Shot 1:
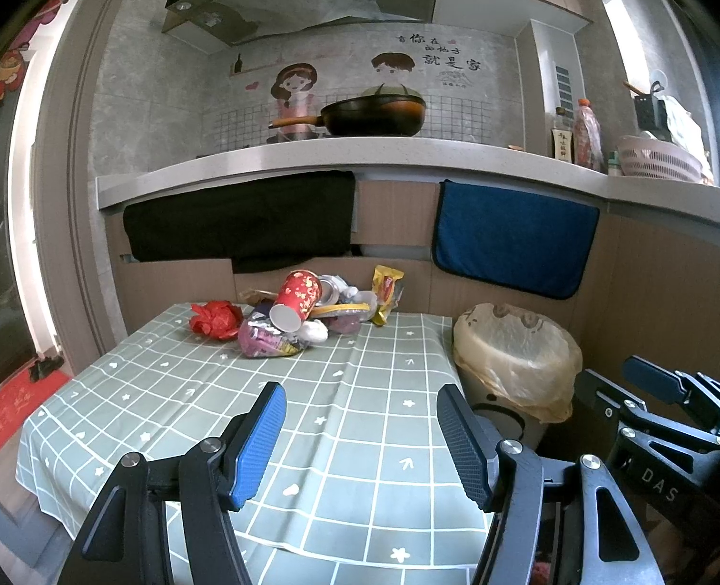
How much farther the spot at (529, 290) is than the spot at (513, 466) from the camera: 49.0 centimeters.
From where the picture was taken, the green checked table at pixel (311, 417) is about 30.3 centimeters away.
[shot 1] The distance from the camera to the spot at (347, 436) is 27.7 centimeters.
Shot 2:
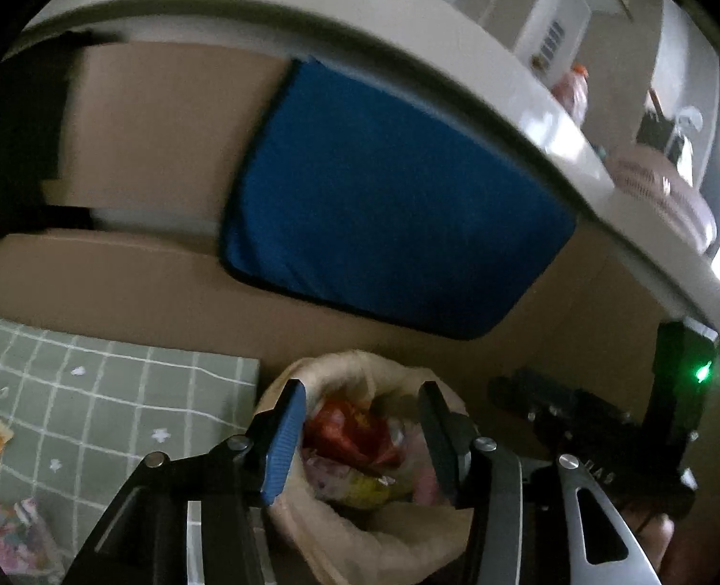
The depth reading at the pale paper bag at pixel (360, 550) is 14.1 centimeters.
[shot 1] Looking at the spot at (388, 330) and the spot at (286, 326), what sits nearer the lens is the spot at (286, 326).
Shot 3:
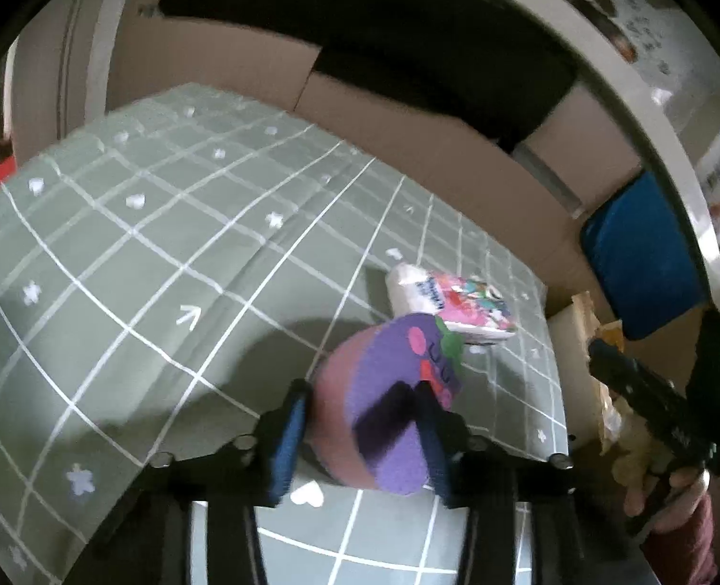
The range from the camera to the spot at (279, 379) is 13.5 centimeters.
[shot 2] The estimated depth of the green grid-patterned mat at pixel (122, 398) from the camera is 17.7 centimeters.
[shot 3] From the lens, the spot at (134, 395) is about 9.3 centimeters away.
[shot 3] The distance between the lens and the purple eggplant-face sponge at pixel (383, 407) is 10.5 centimeters.
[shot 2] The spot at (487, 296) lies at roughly 32.8 centimeters from the camera.
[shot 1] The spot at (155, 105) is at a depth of 71.8 centimeters.
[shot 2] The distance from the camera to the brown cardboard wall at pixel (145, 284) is 19.9 centimeters.
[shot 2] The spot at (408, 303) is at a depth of 29.6 centimeters.
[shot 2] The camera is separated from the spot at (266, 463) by 6.6 centimeters.
